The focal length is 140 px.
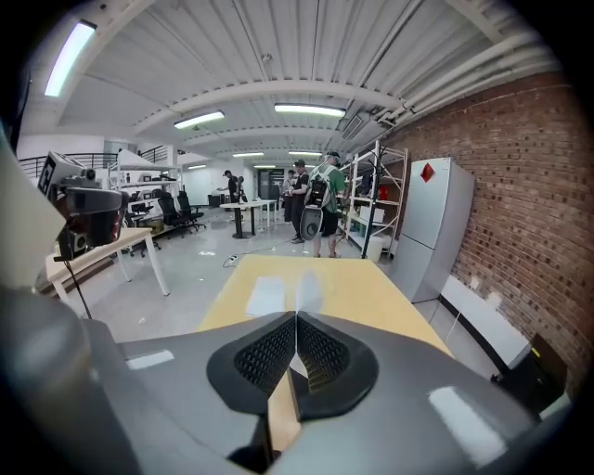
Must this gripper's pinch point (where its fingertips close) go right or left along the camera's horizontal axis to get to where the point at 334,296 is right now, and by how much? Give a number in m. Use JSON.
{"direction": "right", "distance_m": 0.120}

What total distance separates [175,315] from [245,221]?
150.50 inches

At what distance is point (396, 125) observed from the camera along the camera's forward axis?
178.0 centimetres

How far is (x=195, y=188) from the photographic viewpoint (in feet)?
15.593

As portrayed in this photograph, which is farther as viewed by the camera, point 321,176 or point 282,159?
point 282,159

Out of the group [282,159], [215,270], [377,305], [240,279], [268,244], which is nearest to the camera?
[377,305]

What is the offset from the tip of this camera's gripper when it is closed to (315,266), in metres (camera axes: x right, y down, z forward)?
(0.080, 0.048, 0.461)

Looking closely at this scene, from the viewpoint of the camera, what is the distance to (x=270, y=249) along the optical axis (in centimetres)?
264.0

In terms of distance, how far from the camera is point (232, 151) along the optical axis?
447.3cm

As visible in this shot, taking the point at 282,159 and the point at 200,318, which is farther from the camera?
the point at 282,159

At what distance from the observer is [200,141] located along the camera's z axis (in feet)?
10.814

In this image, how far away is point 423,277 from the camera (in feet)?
3.562

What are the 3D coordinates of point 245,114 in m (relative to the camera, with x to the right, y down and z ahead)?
(-1.173, -2.898, 2.440)

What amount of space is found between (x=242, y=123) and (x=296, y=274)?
4.194 m

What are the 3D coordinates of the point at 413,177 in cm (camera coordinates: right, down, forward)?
(124.2, -69.0, 117.6)

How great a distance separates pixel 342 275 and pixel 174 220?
160.66 inches

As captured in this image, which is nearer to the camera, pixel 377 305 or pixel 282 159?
pixel 377 305

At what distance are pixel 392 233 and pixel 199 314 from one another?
309.6 centimetres

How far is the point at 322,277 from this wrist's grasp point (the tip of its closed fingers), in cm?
40.7

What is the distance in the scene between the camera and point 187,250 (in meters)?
2.321

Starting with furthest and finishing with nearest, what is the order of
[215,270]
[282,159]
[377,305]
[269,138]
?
[282,159]
[269,138]
[215,270]
[377,305]

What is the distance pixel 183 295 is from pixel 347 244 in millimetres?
2966

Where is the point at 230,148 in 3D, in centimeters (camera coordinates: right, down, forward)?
(-247.7, -347.5, 439.9)

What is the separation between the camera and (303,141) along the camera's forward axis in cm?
407.9

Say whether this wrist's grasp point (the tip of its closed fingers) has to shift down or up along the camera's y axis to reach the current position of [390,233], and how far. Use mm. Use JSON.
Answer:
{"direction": "up", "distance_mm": 222}

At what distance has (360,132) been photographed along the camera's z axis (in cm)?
252.8

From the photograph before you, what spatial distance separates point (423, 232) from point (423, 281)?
49.2cm
